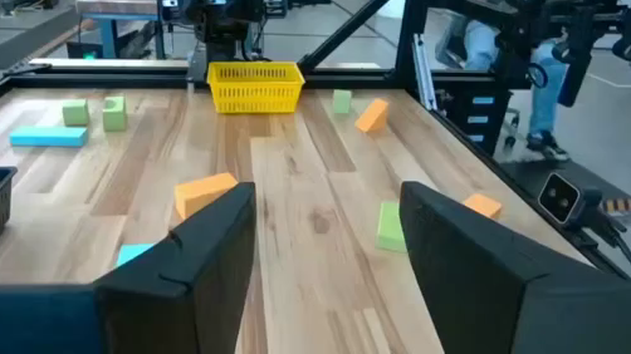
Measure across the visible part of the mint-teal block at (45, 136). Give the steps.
Real size: about 9.6 cm
Edge pixels: (10, 136), (86, 136)
Apparent size = 86 - 10 = 76 px
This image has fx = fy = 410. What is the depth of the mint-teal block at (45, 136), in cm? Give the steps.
Depth = focal length * real size / apparent size = 410 * 9.6 / 76 = 51.8 cm
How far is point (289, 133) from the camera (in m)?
0.605
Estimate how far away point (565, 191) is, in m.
0.420
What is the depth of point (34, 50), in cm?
360.9
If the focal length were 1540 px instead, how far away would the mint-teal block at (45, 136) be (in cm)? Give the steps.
Depth = focal length * real size / apparent size = 1540 * 9.6 / 76 = 194.5 cm
